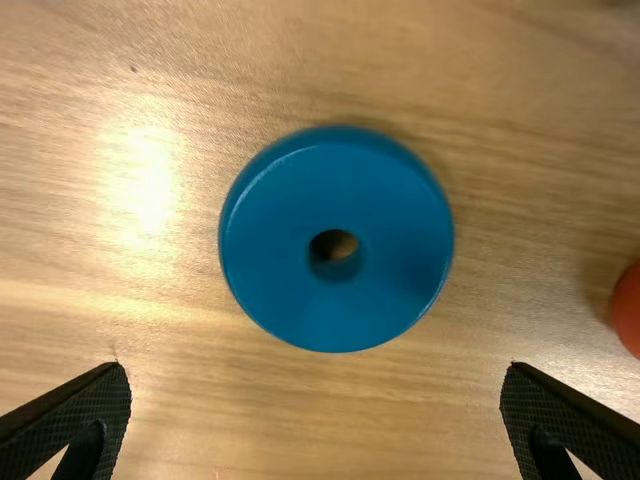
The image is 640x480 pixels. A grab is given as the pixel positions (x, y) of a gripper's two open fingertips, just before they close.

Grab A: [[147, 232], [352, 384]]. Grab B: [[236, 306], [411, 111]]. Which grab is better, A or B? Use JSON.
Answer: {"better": "B", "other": "slips"}

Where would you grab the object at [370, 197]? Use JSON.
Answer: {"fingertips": [[195, 242], [477, 227]]}

